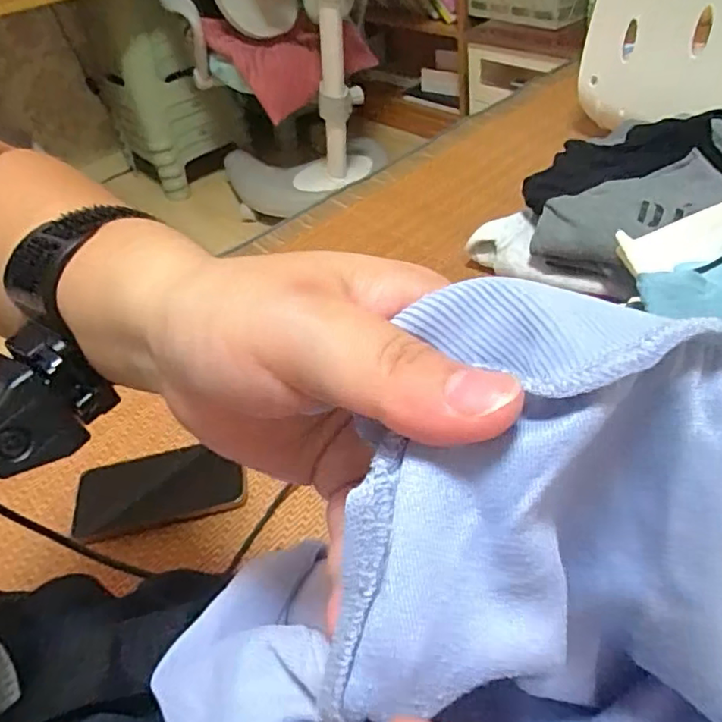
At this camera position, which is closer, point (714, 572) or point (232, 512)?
point (714, 572)

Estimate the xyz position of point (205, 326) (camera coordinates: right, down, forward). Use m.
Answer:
(-0.036, -0.009, 0.140)

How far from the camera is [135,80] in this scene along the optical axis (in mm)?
1829

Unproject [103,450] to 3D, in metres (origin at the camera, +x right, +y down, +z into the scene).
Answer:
(-0.265, 0.090, 0.635)

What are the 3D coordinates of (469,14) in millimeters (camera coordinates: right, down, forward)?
(327, -1039, 1674)

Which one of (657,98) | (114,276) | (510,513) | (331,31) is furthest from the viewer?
(331,31)

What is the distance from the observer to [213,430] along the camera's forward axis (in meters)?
0.18

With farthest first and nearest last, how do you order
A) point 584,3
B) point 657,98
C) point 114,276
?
point 584,3 → point 657,98 → point 114,276

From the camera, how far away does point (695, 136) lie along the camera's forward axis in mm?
704

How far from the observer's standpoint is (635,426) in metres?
0.15

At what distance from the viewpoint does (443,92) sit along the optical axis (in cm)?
204.4

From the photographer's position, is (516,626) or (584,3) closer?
(516,626)

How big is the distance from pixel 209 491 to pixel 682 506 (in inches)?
19.49

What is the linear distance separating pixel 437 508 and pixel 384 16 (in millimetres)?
2215

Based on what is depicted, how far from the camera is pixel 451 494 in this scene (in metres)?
0.13

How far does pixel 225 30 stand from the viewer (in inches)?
59.12

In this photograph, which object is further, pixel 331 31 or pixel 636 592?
pixel 331 31

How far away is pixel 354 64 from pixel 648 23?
0.90 m

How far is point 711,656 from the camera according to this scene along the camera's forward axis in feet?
0.57

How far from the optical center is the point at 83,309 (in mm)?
199

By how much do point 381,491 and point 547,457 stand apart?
1.42 inches

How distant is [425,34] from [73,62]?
3.819 ft

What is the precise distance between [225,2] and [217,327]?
1585 millimetres
